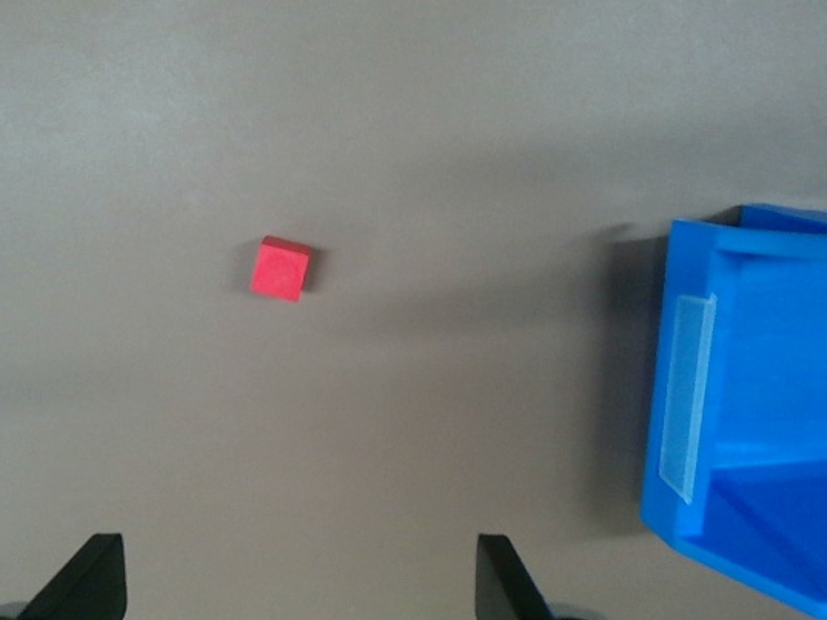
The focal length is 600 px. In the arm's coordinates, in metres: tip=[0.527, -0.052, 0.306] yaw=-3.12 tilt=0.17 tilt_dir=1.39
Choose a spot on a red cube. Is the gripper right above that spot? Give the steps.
Red cube: at (281, 263)
Going straight down, the gripper lands at: (338, 333)
Gap right in the picture ≈ -0.038 m
Gap up in the picture ≈ 0.056 m
Picture right, in the arm's axes = (cos(yaw), sin(yaw)) = (cos(-3.12), sin(-3.12)) = (-1.000, -0.022)
Picture up, in the arm's axes = (-sin(yaw), cos(yaw)) = (0.022, -1.000)
Move = gap right × picture right + gap up × picture up = -0.038 × (-1.000, -0.022) + 0.056 × (0.022, -1.000) = (0.039, -0.055) m
Goal = tip + move = (0.527, -0.052) + (0.039, -0.055) = (0.566, -0.107) m
Length of the move = √(0.039² + (-0.055)²) = 0.067 m
Lined up (within 0.02 m)? 0.067 ≥ 0.02, so no
